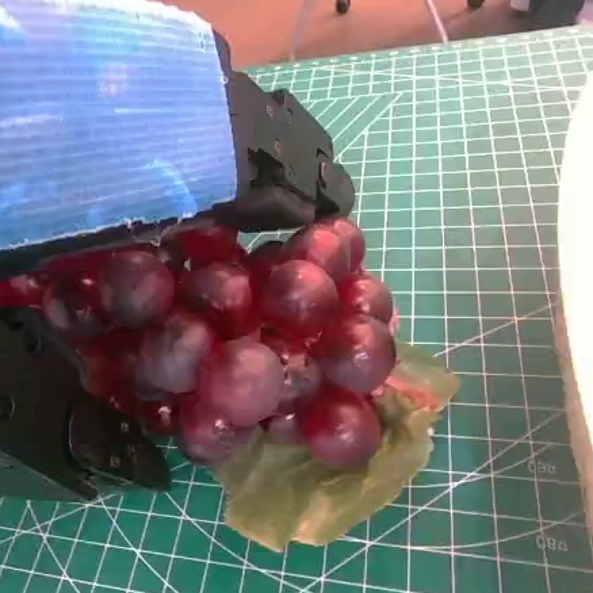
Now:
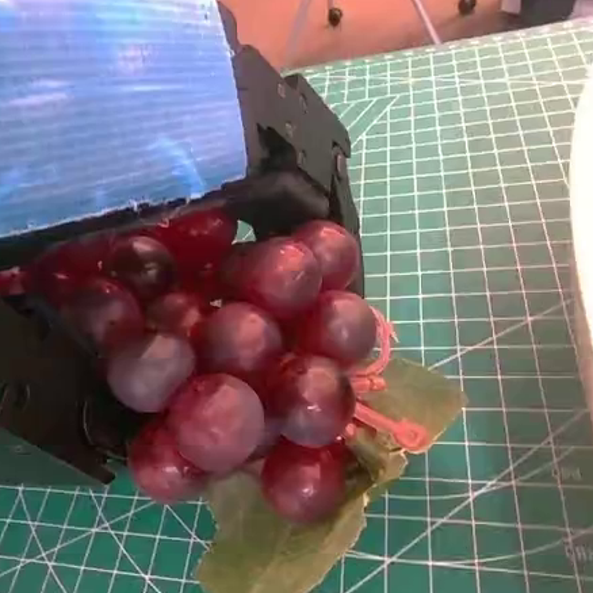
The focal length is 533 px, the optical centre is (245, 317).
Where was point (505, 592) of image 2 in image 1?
[478, 577]
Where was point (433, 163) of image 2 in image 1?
[432, 162]
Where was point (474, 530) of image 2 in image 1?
[452, 518]
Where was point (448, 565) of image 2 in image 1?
[426, 549]
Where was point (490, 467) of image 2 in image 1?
[471, 460]
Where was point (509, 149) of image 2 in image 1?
[507, 152]
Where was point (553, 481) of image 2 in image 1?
[529, 475]
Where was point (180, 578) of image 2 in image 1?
[170, 554]
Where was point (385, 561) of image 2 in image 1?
[366, 544]
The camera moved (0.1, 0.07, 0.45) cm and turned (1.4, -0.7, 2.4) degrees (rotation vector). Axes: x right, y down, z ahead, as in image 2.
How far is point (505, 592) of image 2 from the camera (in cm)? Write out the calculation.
Match in image 1: (478, 577)
Lens distortion: small
With the camera's turn undone = (478, 577) rotated by (-1.4, 0.7, -2.4) degrees = (500, 584)
Parallax in y = 584 - 592 = -8 px, too small to triangulate
Estimated depth: about 10.9 cm
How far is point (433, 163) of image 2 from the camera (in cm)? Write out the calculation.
Match in image 1: (432, 162)
Lens distortion: small
With the camera's turn undone = (432, 162) rotated by (-1.4, 0.7, -2.4) degrees = (432, 168)
Parallax in y = 168 - 163 = 5 px, too small to triangulate
Estimated depth: about 20.8 cm
